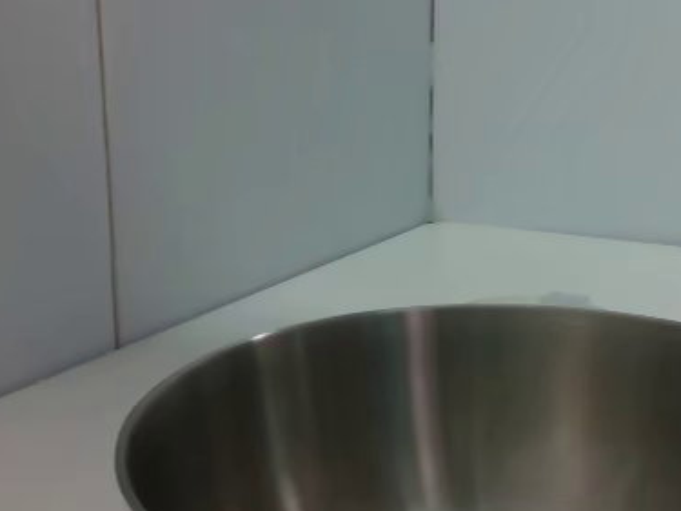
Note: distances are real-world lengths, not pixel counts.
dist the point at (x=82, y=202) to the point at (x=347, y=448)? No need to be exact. 276 mm.
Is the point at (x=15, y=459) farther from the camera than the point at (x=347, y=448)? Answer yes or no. Yes.
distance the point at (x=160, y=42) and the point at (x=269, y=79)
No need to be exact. 110 mm.
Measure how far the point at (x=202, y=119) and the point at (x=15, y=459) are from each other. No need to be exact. 256 mm.
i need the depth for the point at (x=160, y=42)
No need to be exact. 635 mm.
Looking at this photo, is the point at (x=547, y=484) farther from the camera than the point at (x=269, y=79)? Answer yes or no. No.
